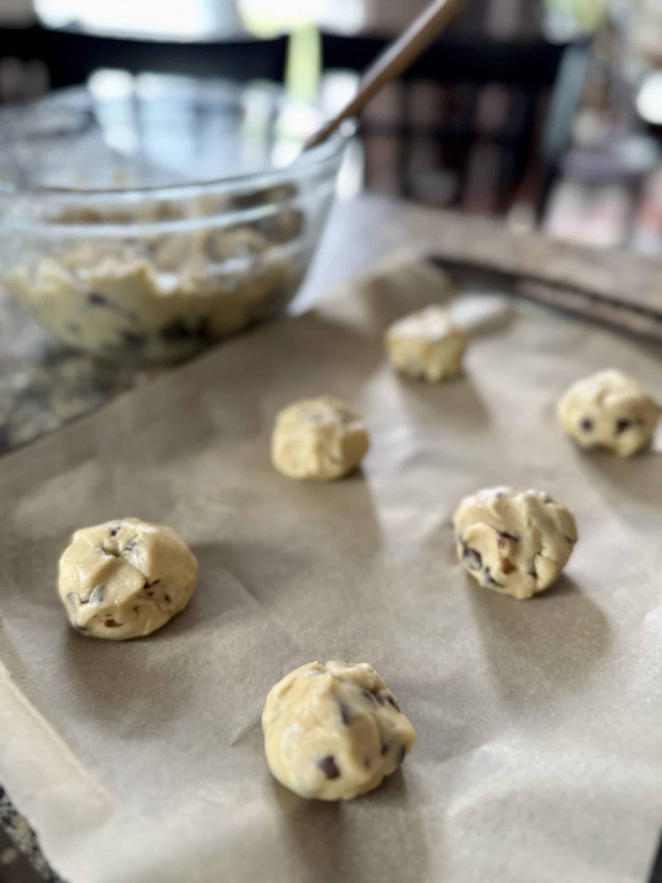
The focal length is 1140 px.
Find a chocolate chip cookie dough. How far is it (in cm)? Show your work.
Pixel: (148, 300)
Endpoints: (21, 300), (286, 298)
Span in the image = √((286 − 21)² + (300 − 298)²) = 265 px
Real span ≈ 18.0 cm
Distance = focal length × real span ÷ span in the image = 1140 × 18.0 ÷ 265 = 77.4 cm
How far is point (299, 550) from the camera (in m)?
0.69
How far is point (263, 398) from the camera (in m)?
0.80
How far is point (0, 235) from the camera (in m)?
0.76
